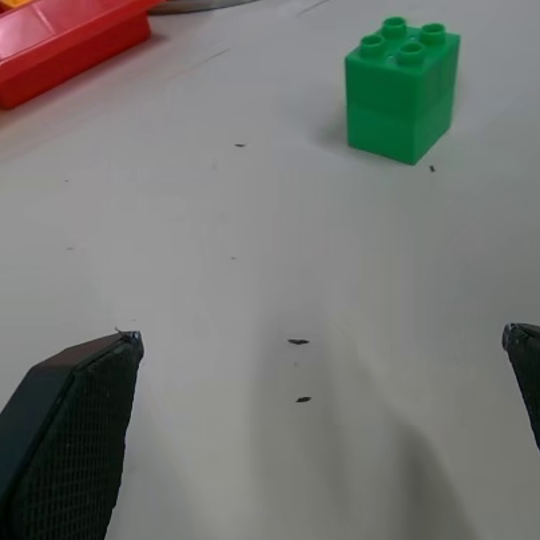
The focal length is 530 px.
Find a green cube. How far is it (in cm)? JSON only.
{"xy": [401, 71], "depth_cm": 18.1}
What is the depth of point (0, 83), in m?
0.253
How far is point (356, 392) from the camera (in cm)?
14.5
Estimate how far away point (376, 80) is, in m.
0.189
